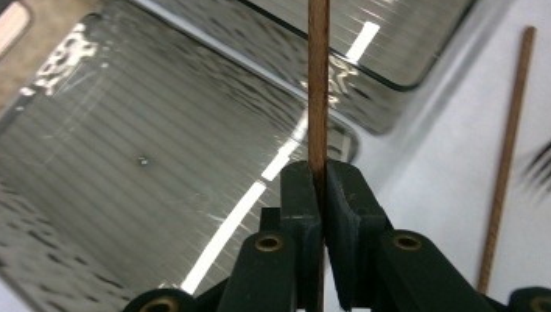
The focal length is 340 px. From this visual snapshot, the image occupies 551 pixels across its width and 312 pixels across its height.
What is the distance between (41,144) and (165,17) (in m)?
0.140

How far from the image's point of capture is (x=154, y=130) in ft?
0.845

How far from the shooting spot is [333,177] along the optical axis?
0.087 meters

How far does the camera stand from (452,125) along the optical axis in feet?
0.749

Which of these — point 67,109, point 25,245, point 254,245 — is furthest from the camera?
point 67,109

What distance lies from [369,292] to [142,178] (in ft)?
0.697

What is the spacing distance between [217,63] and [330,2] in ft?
0.332

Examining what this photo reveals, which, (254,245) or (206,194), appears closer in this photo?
(254,245)

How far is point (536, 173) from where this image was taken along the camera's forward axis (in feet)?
0.695

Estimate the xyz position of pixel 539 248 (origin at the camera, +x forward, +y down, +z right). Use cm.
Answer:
(20.0, 5.8, 16.4)

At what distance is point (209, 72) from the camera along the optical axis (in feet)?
0.863

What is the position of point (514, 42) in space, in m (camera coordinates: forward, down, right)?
(0.237, -0.081, 0.172)

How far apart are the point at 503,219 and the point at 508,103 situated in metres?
0.080

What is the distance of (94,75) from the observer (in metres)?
0.279

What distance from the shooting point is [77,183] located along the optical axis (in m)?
0.255

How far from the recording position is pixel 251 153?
0.242 meters

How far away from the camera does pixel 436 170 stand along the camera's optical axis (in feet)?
0.727

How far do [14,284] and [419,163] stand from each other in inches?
9.40

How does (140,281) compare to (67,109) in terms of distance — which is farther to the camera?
(67,109)

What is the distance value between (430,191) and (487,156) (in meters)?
0.045

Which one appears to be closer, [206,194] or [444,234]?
[444,234]

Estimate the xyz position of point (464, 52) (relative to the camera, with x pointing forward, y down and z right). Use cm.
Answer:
(24.1, -7.5, 13.8)

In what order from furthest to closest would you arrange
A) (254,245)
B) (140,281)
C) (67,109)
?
(67,109) → (140,281) → (254,245)
